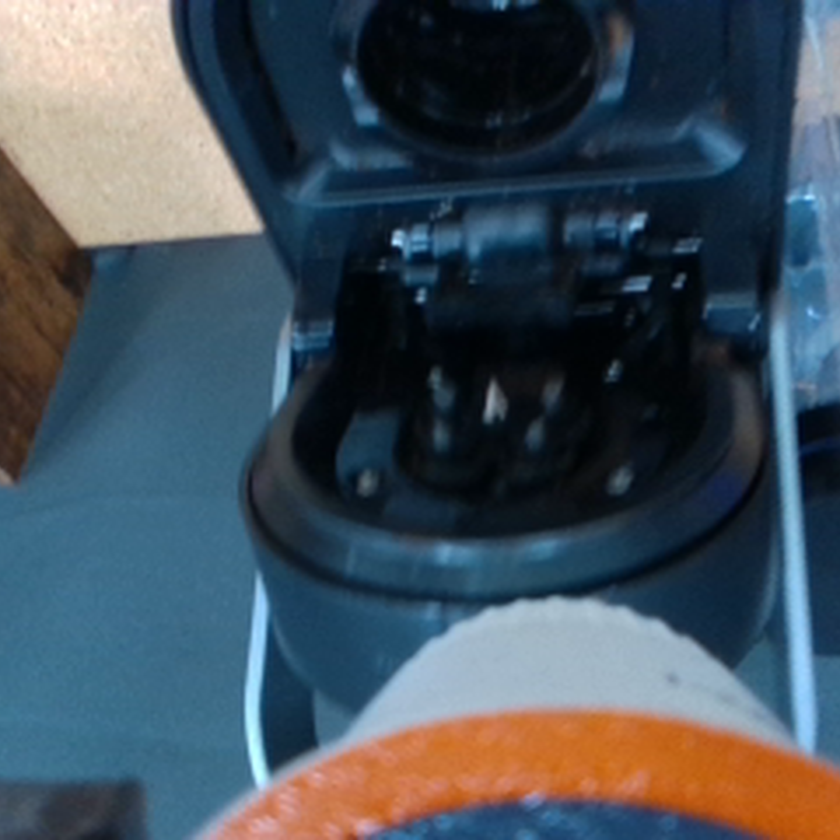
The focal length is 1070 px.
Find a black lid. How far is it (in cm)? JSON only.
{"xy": [372, 117], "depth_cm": 22.4}
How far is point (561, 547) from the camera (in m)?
0.18
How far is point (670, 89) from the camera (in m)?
0.22
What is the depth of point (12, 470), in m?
0.63
